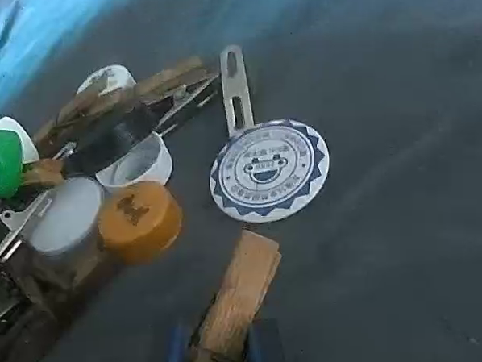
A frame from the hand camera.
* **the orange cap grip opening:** 3.0 cm
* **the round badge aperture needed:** 4.6 cm
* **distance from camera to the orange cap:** 17.7 cm
